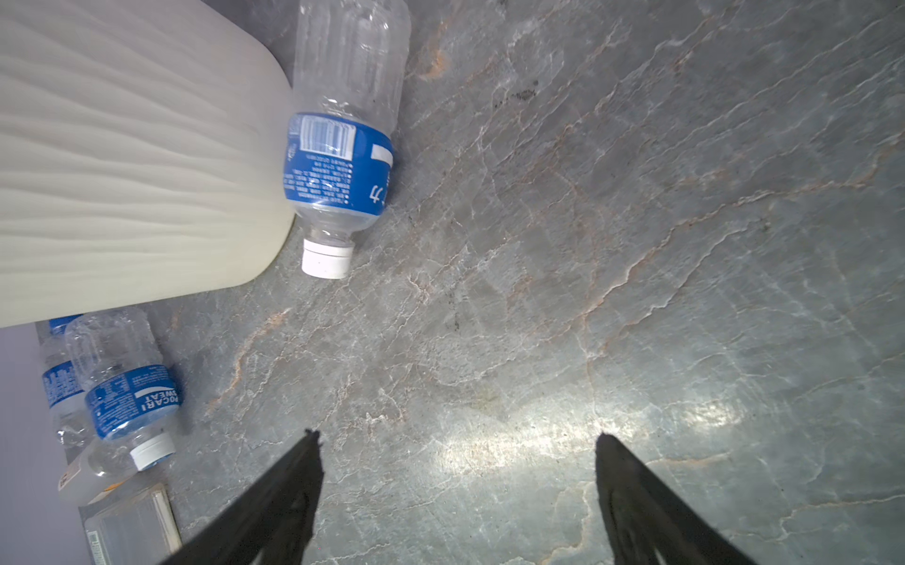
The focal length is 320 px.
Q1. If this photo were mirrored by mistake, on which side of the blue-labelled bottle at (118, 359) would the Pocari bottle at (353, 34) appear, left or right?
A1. Left.

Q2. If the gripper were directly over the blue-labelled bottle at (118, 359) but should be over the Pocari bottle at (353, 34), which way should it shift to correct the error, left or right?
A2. Right.

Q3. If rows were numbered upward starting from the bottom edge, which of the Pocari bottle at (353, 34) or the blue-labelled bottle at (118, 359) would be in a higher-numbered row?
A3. The Pocari bottle.

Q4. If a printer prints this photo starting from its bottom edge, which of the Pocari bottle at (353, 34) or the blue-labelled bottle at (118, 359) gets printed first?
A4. The blue-labelled bottle.

